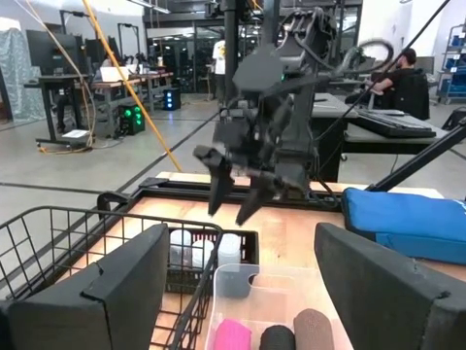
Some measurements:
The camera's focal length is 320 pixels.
Operator: Please find the distance between the pink roll at 232,332 and the gripper's fingertips. Report lengths in m.
Robot: 0.261
Operator: how much sideways and how much vertical for the gripper to target the brown roll at 312,324
Report lengths in m. Count left and up as positive.
Robot: (-0.093, -0.201)
Operator: How much approach distance remains between the fingertips and the brown roll at 312,324? Report lengths in m.
Robot: 0.161
